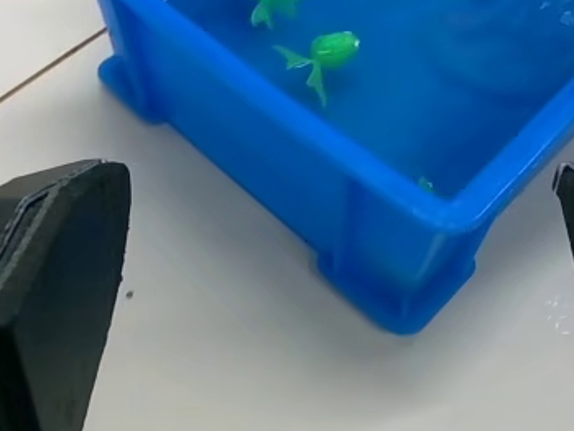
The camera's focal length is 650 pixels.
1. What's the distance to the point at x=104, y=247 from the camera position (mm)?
88mm.
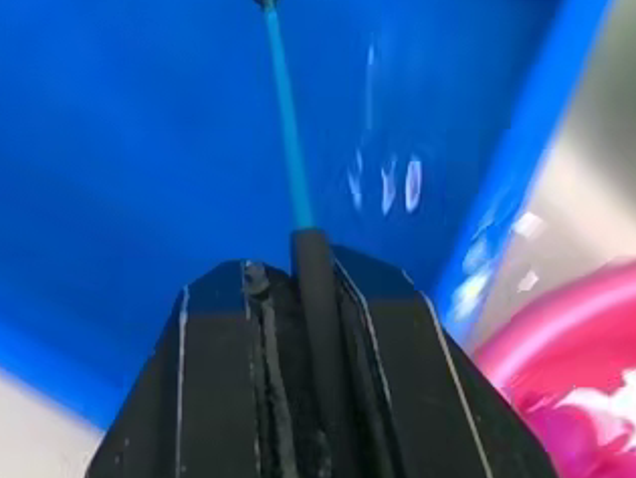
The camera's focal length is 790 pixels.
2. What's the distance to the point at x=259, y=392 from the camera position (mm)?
65mm.
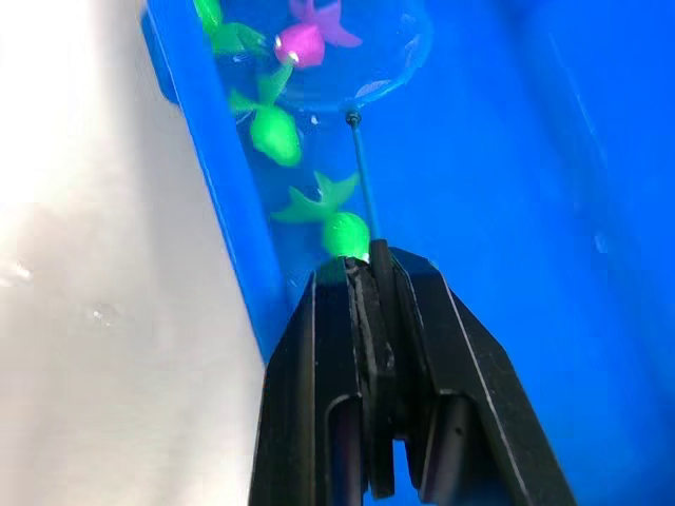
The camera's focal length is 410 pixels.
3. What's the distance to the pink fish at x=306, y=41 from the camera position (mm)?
152mm.
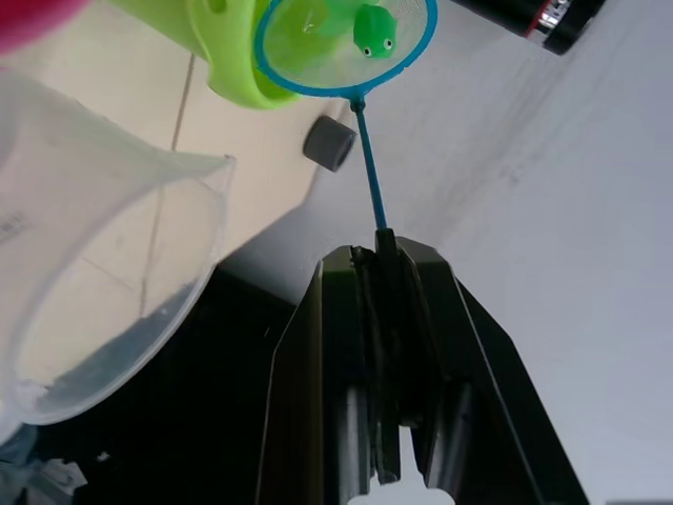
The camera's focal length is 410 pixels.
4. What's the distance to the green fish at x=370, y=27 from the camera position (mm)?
159mm.
